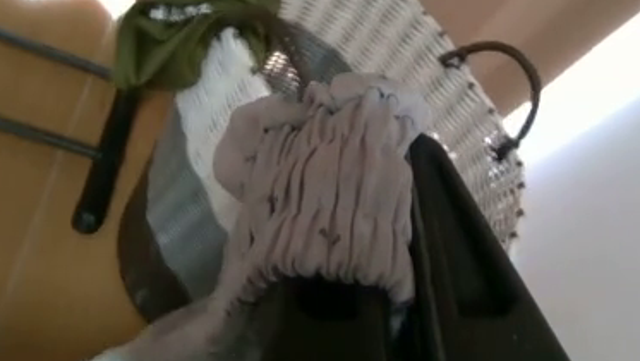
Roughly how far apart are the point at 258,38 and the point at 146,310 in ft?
1.436

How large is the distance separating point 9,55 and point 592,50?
0.978m

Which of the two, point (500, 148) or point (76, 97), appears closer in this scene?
point (500, 148)

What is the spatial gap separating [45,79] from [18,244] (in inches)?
10.00

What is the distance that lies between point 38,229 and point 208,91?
0.379 meters

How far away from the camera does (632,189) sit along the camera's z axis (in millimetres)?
888

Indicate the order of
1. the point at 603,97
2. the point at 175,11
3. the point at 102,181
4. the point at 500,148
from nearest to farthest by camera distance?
the point at 175,11 < the point at 500,148 < the point at 102,181 < the point at 603,97

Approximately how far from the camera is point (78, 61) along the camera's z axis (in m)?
0.856

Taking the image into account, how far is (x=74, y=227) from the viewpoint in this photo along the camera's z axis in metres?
0.759

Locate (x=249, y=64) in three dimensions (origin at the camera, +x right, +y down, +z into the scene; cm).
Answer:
(-5.8, -9.6, 46.2)

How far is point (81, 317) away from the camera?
719 mm

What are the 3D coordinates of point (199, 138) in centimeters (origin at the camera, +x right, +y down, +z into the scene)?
(-11.2, -4.0, 52.7)

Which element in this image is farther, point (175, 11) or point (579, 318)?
point (579, 318)

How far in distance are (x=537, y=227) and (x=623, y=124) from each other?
243 mm

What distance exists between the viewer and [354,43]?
735 millimetres

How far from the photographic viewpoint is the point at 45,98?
2.661 ft

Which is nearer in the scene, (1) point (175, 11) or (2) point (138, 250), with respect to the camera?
(1) point (175, 11)

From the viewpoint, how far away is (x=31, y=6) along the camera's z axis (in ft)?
2.838

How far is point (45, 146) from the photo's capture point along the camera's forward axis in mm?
782

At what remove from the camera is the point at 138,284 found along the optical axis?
734 mm

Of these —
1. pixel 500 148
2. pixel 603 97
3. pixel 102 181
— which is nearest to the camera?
pixel 500 148

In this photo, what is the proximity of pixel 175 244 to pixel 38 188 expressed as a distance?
0.841 ft

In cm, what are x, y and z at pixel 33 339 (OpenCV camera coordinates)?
(-34.5, 19.1, 68.2)
